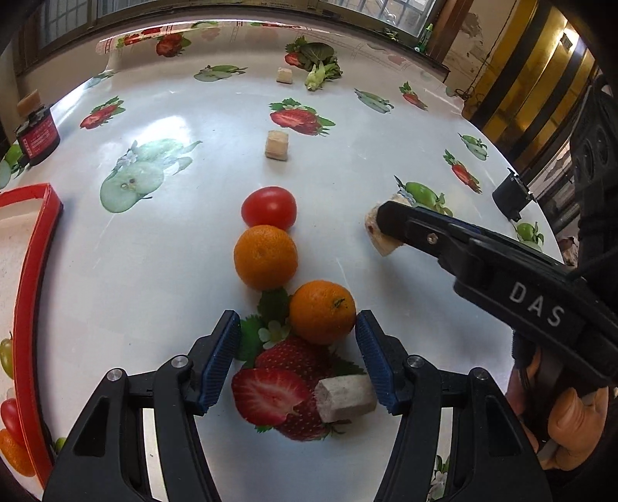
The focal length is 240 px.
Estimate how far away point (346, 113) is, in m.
0.278
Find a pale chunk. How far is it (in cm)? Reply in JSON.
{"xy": [345, 397], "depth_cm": 9.7}
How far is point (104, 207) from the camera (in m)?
0.137
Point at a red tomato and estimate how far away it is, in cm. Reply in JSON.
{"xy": [269, 207], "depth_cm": 13.4}
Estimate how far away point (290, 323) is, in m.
0.131
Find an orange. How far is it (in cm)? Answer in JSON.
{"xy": [322, 312], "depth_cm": 11.2}
